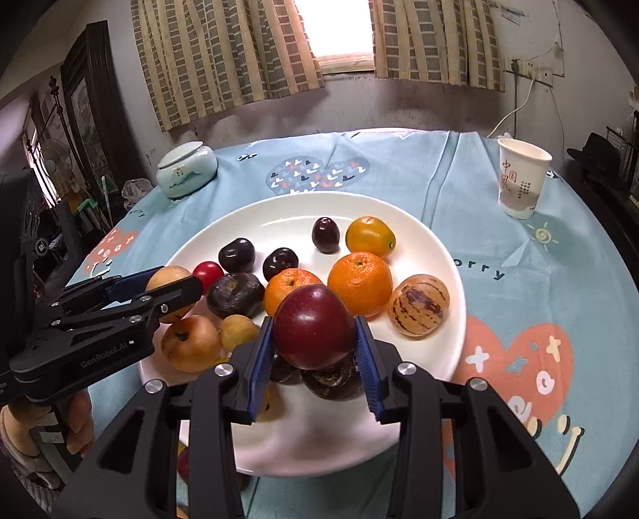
shallower of the surface at (209, 273) and the surface at (219, 189) = The surface at (209, 273)
est. distance the surface at (390, 217) to the surface at (292, 258) = 9.8 cm
farther-by the surface at (390, 217) vs the surface at (319, 343) = 11.7 cm
far object the surface at (292, 258) vs the surface at (233, 157) = The surface at (233, 157)
estimated depth of the surface at (120, 342) = 7.9 cm
real distance the surface at (120, 342) to the surface at (233, 157) = 50.2 cm
